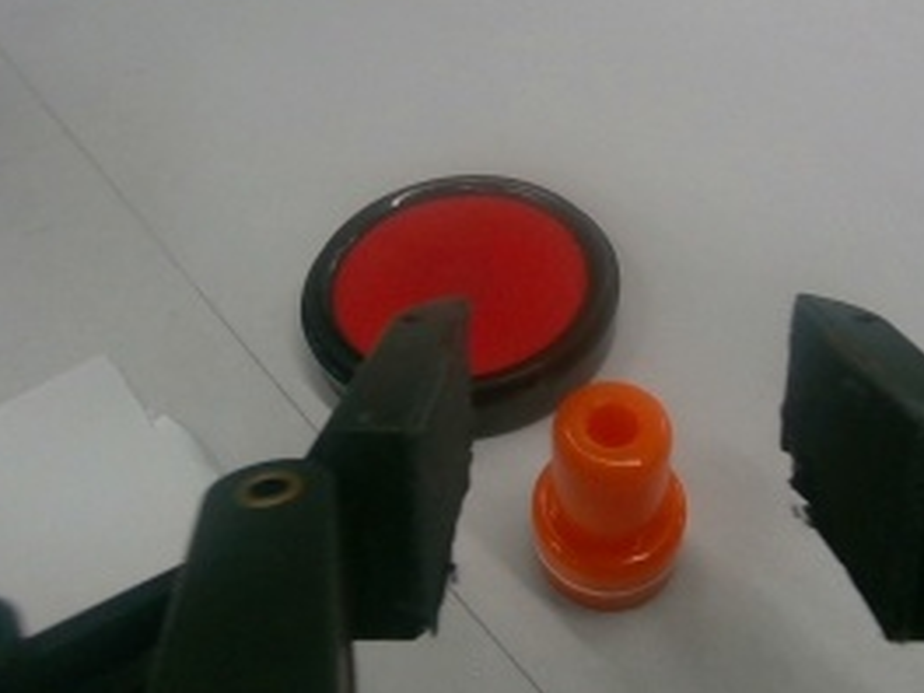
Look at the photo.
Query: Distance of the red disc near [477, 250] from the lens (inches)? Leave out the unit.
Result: 6.8
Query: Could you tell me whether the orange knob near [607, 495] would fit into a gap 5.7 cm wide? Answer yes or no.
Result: yes
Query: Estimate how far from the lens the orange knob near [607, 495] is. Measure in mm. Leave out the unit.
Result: 112
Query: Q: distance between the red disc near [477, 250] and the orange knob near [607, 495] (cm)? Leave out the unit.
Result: 7.8
